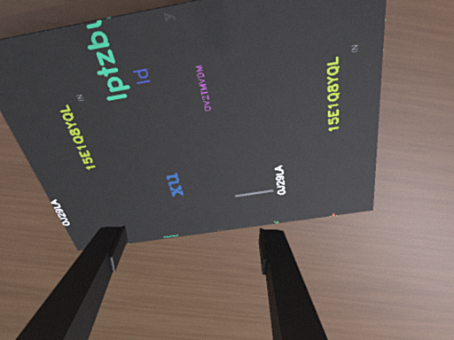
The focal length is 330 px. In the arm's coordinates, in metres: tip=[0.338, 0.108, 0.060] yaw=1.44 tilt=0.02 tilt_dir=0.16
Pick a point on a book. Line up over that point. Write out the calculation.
Book: pixel (200, 114)
Going straight down, the gripper lands at: (206, 130)
Error right in the picture ≈ -0.002 m
Error up in the picture ≈ 0.010 m
Picture right, in the arm's axes = (cos(yaw), sin(yaw)) = (cos(1.44), sin(1.44)) = (0.130, 0.991)
Picture up, in the arm's axes = (-sin(yaw), cos(yaw)) = (-0.991, 0.130)
Move = error right × picture right + error up × picture up = -0.002 × (0.130, 0.991) + 0.010 × (-0.991, 0.130) = (-0.010, -0.001) m
Target = tip + move = (0.338, 0.108) + (-0.010, -0.001) = (0.328, 0.107) m
Length of the move = √((-0.010)² + (-0.001)²) = 0.010 m
Lined up before moving (within 0.02 m)? 0.010 < 0.02, so yes
